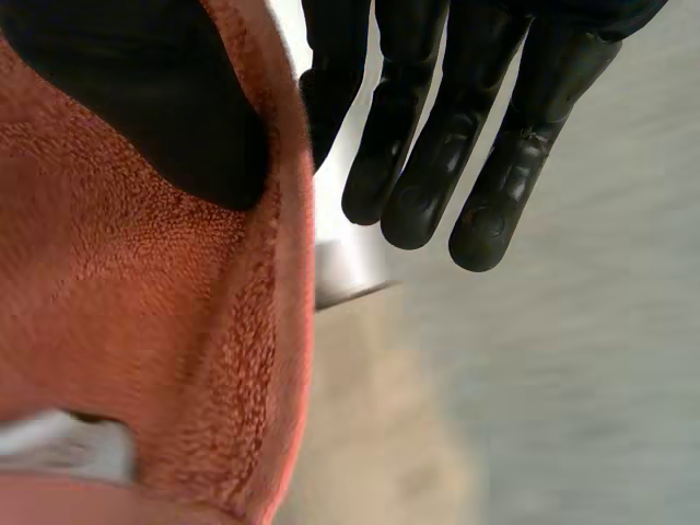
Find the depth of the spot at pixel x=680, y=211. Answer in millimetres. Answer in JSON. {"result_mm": 484}
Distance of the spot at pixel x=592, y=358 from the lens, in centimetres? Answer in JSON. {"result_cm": 56.2}
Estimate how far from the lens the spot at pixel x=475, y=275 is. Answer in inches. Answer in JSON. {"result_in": 24.0}
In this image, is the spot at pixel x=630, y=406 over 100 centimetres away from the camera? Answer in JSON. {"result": false}
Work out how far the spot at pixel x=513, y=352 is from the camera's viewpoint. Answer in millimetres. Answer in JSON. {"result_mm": 610}
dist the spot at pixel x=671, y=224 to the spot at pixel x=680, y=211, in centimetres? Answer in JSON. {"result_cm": 1.7}
